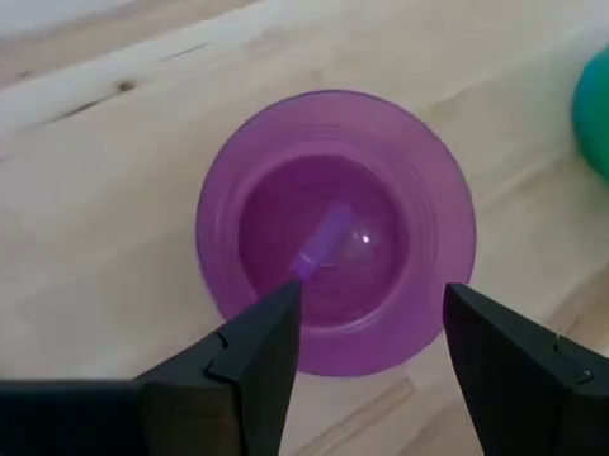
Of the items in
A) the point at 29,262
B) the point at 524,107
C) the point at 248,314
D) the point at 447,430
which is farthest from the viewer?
the point at 524,107

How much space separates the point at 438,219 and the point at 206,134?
131 millimetres

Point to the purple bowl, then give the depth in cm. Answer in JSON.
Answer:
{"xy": [334, 228], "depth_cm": 21.5}

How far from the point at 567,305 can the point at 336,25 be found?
0.693 ft

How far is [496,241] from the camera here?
0.750ft

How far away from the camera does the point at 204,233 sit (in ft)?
0.669

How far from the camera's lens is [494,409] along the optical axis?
0.075m

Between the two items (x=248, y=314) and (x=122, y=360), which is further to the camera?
(x=122, y=360)

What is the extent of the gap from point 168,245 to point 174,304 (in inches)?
1.12

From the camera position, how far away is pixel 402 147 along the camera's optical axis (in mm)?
222

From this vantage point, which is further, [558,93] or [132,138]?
[558,93]

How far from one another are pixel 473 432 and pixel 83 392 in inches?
9.29

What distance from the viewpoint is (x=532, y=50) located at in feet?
0.791

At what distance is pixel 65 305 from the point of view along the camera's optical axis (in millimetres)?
193

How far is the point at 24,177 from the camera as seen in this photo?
7.66 inches

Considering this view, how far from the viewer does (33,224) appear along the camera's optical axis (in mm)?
194

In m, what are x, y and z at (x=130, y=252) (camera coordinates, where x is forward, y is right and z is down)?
(0.199, -0.081, 0.012)

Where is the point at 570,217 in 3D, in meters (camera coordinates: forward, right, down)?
(0.237, 0.163, -0.007)
